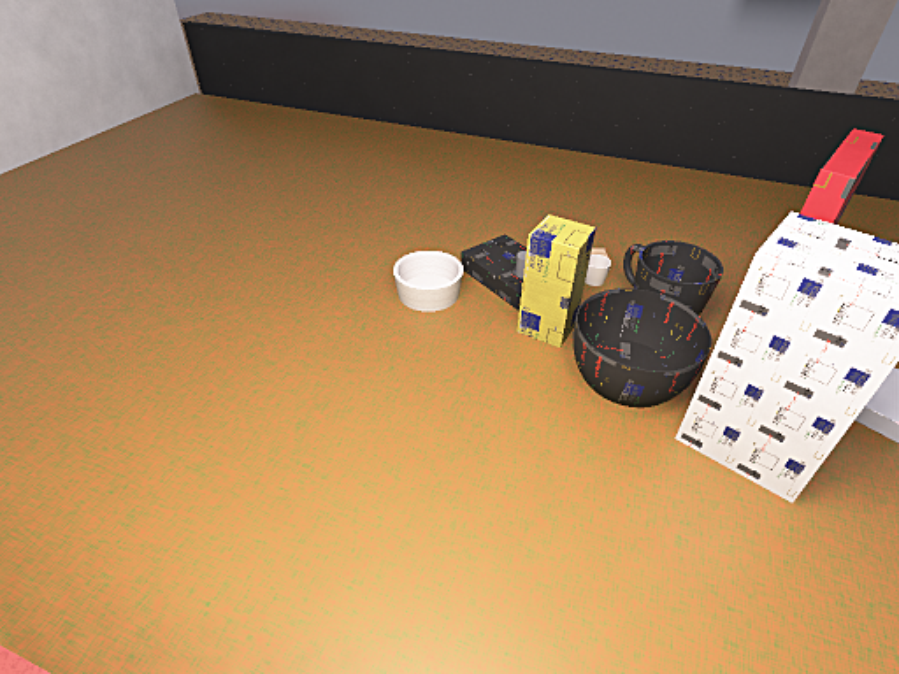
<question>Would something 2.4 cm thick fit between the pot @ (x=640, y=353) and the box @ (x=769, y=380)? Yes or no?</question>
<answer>No.</answer>
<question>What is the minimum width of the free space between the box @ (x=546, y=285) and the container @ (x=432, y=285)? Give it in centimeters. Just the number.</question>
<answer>8.9</answer>
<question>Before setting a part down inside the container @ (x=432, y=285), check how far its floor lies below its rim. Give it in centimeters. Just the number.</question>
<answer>3.3</answer>
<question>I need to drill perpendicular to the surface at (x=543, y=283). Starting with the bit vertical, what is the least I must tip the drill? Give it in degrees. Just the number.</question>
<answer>90</answer>
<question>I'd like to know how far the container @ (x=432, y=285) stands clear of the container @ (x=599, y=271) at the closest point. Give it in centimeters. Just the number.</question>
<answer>16.4</answer>
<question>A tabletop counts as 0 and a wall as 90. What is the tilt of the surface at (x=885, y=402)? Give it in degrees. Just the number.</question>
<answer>0</answer>
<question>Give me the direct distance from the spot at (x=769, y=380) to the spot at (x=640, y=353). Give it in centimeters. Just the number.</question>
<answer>19.0</answer>
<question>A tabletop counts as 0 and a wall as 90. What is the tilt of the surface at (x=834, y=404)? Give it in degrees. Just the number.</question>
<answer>90</answer>
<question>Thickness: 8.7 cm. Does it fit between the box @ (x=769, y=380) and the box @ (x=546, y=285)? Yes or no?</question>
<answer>Yes.</answer>
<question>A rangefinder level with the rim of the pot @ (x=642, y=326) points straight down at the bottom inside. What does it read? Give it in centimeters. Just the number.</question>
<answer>6.3</answer>
